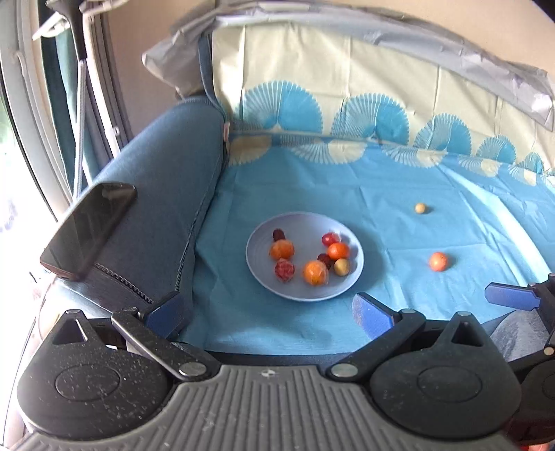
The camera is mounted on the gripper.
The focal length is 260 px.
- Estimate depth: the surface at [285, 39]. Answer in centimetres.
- Around 59 cm.
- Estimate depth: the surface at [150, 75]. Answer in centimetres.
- Around 79 cm.
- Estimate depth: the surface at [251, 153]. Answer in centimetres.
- Around 73 cm.
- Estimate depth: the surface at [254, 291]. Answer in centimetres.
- Around 39 cm.
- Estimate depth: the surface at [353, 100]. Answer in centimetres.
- Around 67 cm.
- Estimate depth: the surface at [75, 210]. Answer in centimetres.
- Around 27 cm.
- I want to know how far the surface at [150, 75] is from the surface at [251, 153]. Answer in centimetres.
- Somewhere around 56 cm.
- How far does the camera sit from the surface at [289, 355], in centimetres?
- I'd estimate 31 cm.
